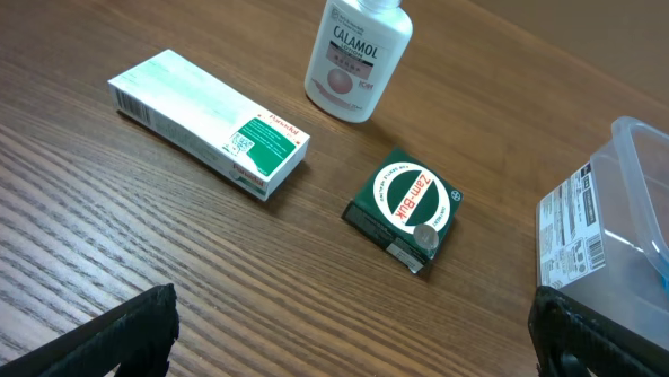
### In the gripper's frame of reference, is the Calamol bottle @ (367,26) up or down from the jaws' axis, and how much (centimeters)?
5.4 up

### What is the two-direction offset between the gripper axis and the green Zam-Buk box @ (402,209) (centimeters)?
3.0 to the right / 5.4 down

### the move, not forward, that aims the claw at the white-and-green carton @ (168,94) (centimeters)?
11.9 to the left / 1.6 up

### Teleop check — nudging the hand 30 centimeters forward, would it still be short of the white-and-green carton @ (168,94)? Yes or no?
No

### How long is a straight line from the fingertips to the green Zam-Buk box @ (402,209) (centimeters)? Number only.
14.8

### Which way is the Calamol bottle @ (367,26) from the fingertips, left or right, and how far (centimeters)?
0.7 to the right

